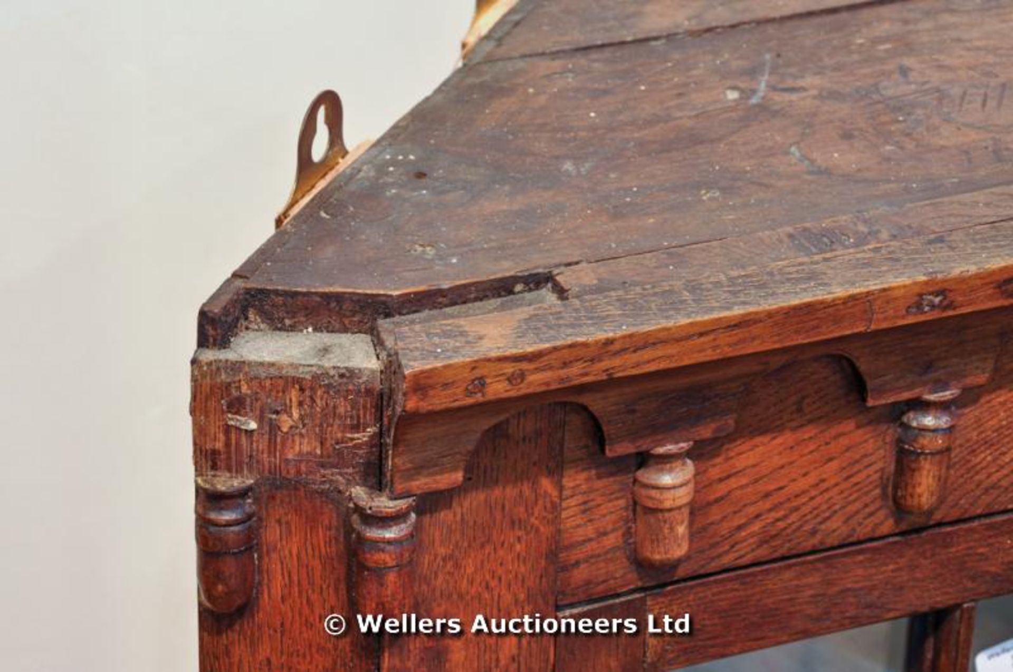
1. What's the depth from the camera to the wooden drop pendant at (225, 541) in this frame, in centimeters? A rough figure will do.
108 cm
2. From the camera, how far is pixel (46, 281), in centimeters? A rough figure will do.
146 cm
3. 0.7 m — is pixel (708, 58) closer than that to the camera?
no
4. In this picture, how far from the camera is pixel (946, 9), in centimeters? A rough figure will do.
130 cm
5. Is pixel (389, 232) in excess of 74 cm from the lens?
yes
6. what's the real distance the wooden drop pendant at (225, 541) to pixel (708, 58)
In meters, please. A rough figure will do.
0.34 m
